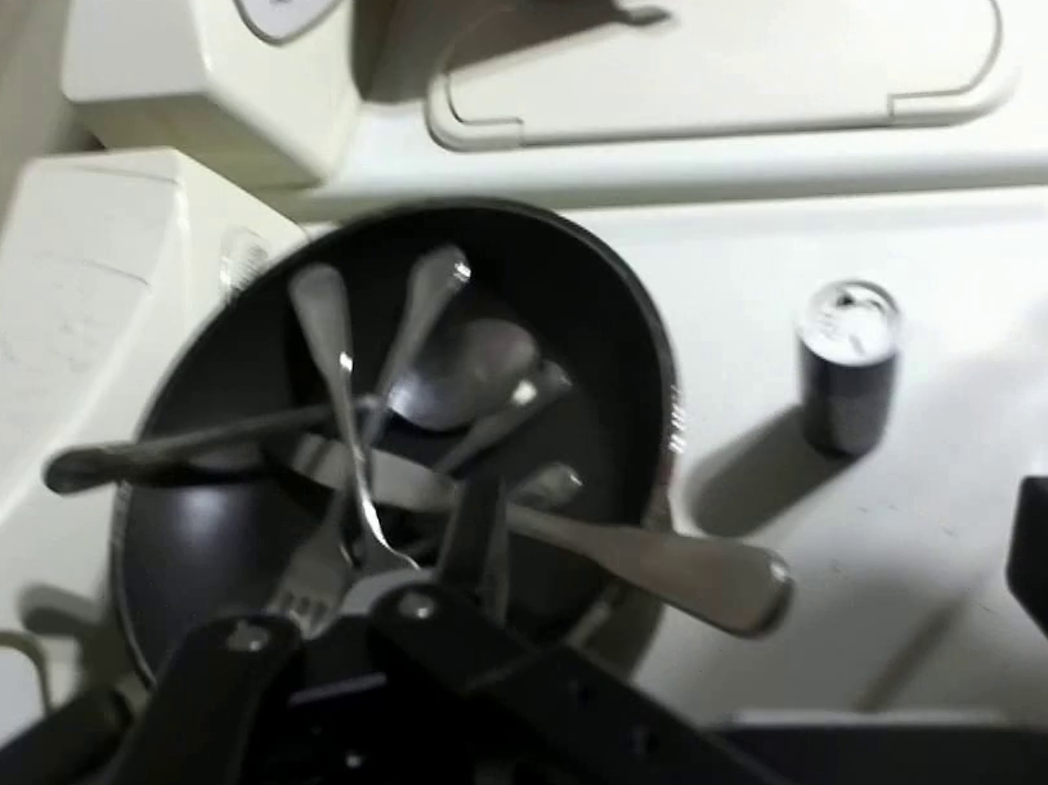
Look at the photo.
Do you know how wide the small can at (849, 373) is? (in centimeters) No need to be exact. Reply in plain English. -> Measured across, the small can at (849, 373) comes to 3 cm.
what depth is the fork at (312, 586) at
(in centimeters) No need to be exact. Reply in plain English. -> From where the picture was taken, the fork at (312, 586) is about 33 cm away.
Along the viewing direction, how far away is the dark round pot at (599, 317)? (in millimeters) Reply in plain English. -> Looking through the camera, the dark round pot at (599, 317) is about 326 mm away.
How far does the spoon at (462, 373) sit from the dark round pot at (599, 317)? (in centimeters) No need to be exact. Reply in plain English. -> The estimated distance from the spoon at (462, 373) to the dark round pot at (599, 317) is 6 cm.
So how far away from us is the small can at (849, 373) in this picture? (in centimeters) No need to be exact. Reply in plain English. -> Seen from the camera, the small can at (849, 373) lies at a depth of 35 cm.
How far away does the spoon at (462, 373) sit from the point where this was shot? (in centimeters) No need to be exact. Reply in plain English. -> The estimated depth of the spoon at (462, 373) from the camera is 34 cm.
